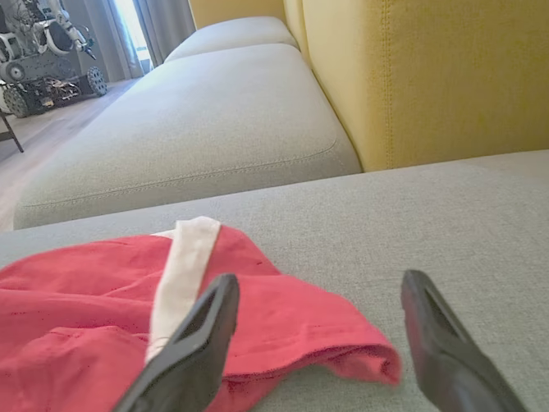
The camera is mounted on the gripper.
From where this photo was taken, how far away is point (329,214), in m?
0.360 metres
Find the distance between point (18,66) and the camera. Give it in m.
3.133 metres
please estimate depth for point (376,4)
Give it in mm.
508 millimetres
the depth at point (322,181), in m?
0.448 metres
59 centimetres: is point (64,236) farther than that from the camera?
no
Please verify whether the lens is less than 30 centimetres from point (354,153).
no
